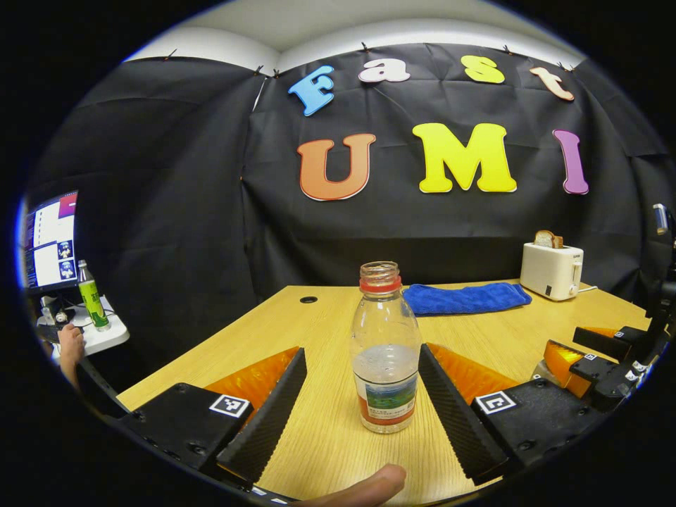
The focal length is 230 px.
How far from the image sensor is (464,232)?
1.891 feet

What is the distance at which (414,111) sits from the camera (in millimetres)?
591

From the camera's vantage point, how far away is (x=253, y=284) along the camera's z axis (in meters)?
0.808

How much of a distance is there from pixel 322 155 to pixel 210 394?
2.592 feet

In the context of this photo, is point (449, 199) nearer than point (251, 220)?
Yes

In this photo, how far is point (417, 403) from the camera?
18.4 centimetres

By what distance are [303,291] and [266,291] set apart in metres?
0.231

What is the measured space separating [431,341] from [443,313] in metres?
0.118

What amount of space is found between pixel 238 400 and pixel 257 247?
0.785m

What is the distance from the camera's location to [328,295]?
2.057 feet

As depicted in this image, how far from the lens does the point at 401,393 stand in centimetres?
12.9

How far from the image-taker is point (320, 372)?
27.1cm

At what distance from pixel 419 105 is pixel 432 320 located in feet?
2.544

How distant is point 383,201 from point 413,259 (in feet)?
0.720

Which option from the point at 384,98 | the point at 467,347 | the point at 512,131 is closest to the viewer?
the point at 467,347

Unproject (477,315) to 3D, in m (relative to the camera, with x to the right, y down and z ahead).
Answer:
(0.292, 0.150, 0.387)

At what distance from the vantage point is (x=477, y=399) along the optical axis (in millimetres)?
58

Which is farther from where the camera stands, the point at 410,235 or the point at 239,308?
the point at 239,308

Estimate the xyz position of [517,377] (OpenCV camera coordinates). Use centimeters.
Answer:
(22.6, 18.7, 17.3)

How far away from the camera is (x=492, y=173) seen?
527mm

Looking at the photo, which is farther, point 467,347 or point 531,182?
point 531,182

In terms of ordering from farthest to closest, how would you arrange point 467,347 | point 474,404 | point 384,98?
point 384,98, point 467,347, point 474,404

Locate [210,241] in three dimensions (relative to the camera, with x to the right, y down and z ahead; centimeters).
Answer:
(-44.2, -4.6, 68.2)
